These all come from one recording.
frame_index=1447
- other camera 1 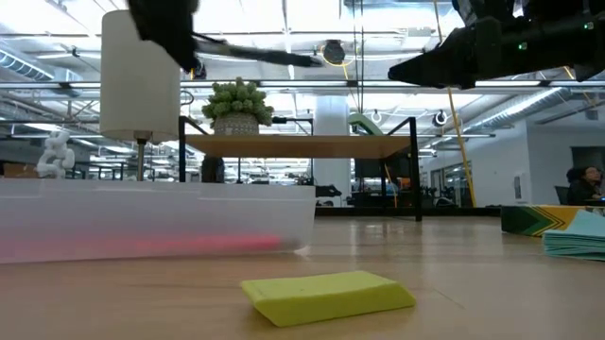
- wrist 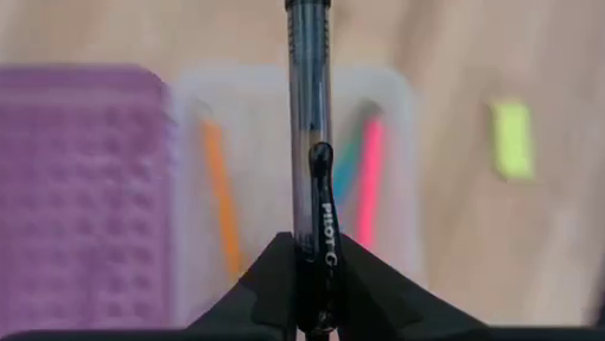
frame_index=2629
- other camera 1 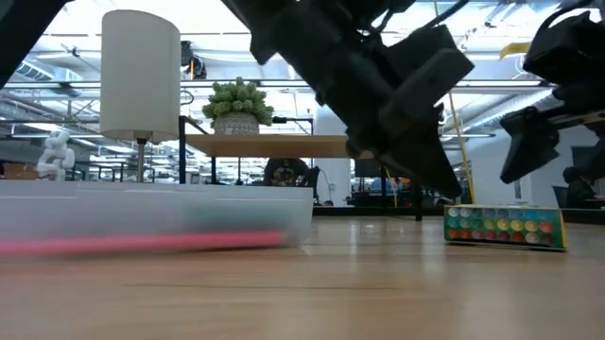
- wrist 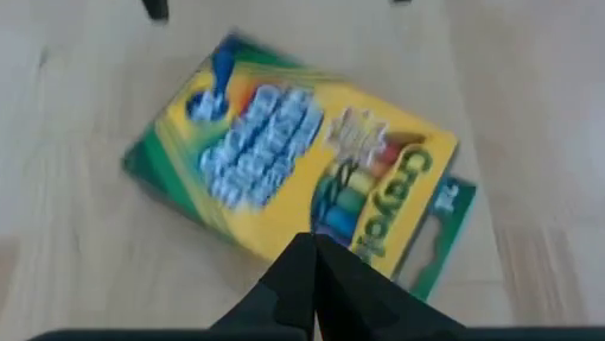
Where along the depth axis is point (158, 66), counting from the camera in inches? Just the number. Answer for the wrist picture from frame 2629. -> 7.2
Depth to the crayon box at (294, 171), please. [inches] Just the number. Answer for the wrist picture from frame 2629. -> 5.4
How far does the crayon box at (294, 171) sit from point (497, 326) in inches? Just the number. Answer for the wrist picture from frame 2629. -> 3.6
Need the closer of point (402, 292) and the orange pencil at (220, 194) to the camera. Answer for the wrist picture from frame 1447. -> point (402, 292)
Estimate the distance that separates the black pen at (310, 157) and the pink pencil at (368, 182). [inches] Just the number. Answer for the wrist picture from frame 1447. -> 6.5
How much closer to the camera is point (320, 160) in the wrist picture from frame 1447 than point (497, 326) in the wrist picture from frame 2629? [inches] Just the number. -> 2.1
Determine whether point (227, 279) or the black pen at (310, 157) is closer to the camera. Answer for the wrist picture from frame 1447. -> black pen at (310, 157)
